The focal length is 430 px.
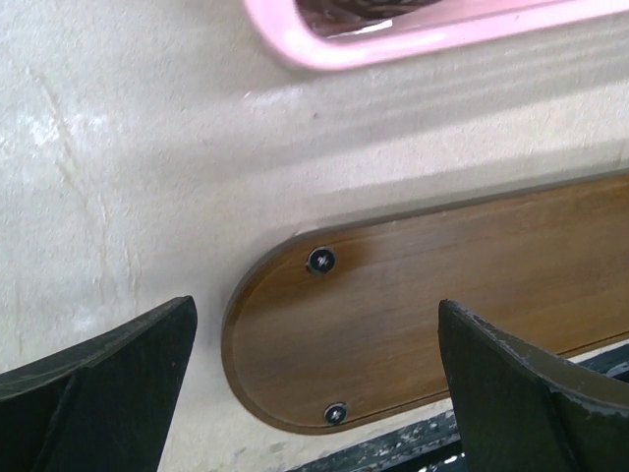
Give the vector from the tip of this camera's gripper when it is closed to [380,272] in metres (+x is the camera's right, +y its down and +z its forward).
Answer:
(0.028, -0.009, 0.035)

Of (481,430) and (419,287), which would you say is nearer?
(481,430)

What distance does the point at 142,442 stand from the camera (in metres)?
0.109

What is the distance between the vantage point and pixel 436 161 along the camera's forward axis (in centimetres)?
20.4

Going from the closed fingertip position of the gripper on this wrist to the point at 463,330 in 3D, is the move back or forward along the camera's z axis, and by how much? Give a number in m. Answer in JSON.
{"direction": "back", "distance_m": 0.034}

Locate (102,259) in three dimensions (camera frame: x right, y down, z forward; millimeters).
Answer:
(-88, 10, 180)

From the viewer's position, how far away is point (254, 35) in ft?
0.555

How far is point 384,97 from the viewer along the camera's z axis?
189mm

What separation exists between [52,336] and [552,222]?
23.2 centimetres

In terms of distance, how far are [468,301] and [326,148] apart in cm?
9.9

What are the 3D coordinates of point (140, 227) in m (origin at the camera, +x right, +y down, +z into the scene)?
(-0.072, -0.003, 0.180)

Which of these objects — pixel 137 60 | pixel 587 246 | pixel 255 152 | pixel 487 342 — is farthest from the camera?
pixel 587 246

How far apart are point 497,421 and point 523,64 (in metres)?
0.177

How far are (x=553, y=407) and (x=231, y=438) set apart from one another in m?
0.191

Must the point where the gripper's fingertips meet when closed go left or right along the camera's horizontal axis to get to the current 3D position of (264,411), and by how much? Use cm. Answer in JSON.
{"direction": "left", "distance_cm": 2.3}

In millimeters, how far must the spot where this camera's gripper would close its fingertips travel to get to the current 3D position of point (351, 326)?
46

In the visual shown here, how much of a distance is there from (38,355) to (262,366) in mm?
96

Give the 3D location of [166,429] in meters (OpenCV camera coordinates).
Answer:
(-0.043, 0.057, 0.126)

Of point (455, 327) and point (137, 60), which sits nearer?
point (455, 327)

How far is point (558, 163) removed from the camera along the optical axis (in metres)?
0.222

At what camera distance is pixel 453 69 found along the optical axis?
0.193 meters

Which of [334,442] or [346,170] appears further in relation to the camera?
[334,442]

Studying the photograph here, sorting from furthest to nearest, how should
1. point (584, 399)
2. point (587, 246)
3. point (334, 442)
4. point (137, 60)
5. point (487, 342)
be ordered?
point (334, 442) > point (587, 246) > point (137, 60) > point (487, 342) > point (584, 399)

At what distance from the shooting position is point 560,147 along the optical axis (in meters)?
0.219

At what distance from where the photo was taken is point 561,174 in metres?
0.224

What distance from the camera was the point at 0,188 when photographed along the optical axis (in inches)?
6.47

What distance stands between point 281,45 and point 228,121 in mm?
87
